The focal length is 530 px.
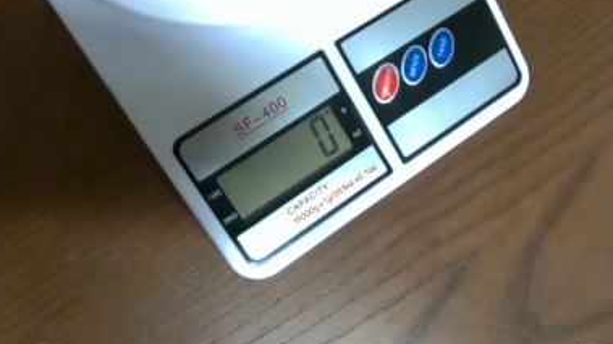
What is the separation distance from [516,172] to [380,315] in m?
0.09

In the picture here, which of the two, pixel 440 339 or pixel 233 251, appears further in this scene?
pixel 440 339

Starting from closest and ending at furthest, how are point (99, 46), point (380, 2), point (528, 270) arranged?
1. point (99, 46)
2. point (380, 2)
3. point (528, 270)

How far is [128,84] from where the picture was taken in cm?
18.7

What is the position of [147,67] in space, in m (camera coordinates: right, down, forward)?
(-0.056, -0.037, 0.188)

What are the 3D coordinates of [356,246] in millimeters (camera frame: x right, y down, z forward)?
(21, 32, 222)

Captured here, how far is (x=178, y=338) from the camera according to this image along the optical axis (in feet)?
0.67

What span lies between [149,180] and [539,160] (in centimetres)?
17.4

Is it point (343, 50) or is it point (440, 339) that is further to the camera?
point (440, 339)

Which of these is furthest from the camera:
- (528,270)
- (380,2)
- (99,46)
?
(528,270)

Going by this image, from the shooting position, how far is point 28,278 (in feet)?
0.64

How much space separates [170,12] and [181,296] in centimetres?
10.6

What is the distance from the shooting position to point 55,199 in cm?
20.0

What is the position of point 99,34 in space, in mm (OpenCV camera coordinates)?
(-71, -47, 186)

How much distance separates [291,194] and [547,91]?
0.14 meters

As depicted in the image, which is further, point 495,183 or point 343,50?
point 495,183

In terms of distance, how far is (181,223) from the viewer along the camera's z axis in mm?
208

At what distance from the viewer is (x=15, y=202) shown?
7.75 inches

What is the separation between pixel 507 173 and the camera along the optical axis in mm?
239

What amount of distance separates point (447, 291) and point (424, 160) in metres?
0.06

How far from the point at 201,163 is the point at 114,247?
5.0cm

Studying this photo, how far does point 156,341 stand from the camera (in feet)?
0.66

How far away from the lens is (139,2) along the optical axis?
0.18 metres
